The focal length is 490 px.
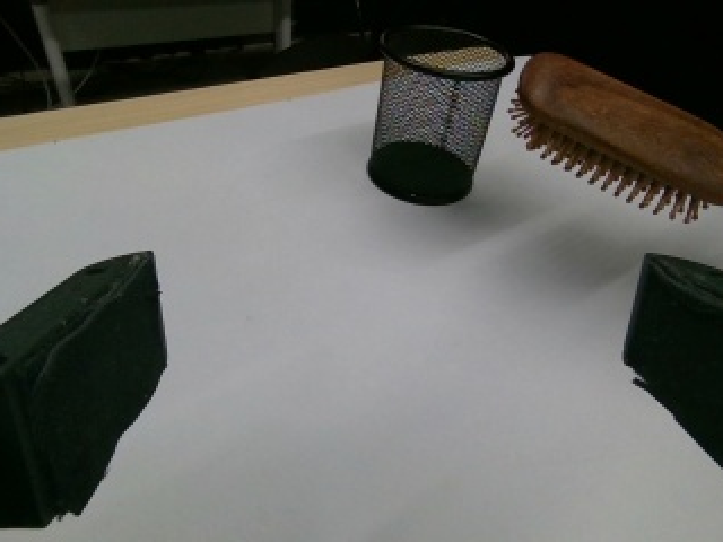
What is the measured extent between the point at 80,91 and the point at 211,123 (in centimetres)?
167.2

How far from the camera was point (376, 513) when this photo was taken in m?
0.196

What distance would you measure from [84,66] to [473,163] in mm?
1989

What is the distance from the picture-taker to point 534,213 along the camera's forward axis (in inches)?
14.50

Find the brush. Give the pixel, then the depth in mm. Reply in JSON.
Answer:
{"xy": [626, 129], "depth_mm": 247}

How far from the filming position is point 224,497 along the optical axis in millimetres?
194

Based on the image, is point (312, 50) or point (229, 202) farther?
point (312, 50)

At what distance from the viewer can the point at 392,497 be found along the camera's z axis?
201mm

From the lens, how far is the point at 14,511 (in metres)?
0.063

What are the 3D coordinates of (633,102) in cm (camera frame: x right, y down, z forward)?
(14.3, -8.9, 25.6)

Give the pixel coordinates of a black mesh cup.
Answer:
(439, 111)

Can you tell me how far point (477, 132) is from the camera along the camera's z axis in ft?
1.084

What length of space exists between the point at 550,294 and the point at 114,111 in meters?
0.401

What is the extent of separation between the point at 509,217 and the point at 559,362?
0.432 feet

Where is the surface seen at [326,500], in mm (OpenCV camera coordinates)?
(-14, 93, 198)

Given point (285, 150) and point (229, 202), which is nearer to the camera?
point (229, 202)

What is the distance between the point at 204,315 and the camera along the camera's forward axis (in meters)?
0.262

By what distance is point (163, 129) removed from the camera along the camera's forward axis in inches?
15.73

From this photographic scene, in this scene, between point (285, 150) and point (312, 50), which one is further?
point (312, 50)
